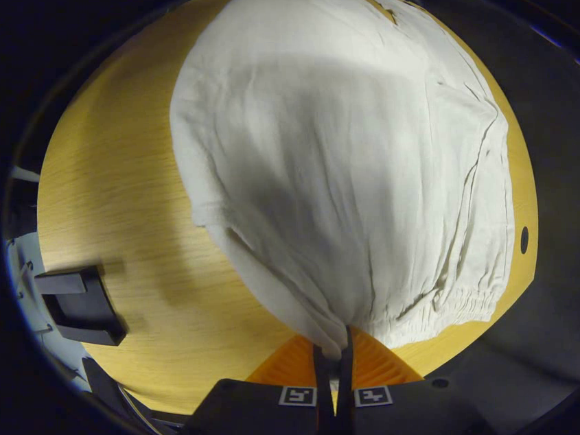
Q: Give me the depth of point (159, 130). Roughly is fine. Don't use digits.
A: One hundred fourteen millimetres
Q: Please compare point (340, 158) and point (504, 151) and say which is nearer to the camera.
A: Point (340, 158)
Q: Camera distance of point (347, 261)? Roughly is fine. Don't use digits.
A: One hundred thirty-one millimetres
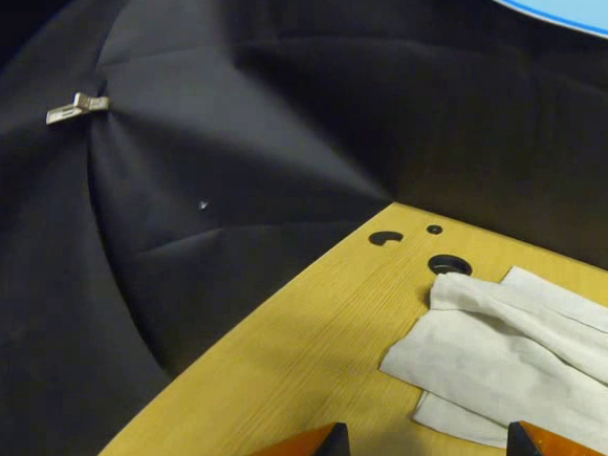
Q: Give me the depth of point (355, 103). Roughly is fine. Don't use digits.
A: Four hundred nine millimetres
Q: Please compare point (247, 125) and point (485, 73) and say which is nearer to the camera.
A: Point (485, 73)
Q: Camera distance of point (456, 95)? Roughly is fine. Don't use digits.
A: Three hundred twenty-six millimetres
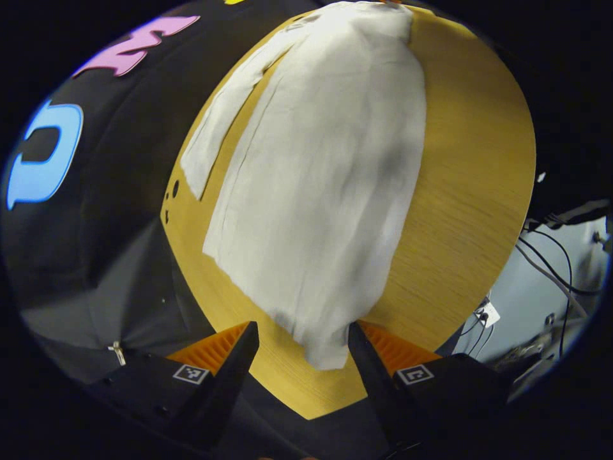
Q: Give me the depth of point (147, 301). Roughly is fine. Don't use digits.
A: Four hundred seventy-one millimetres
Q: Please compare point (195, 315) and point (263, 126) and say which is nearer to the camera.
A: Point (263, 126)
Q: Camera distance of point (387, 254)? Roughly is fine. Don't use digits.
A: One hundred thirty-four millimetres
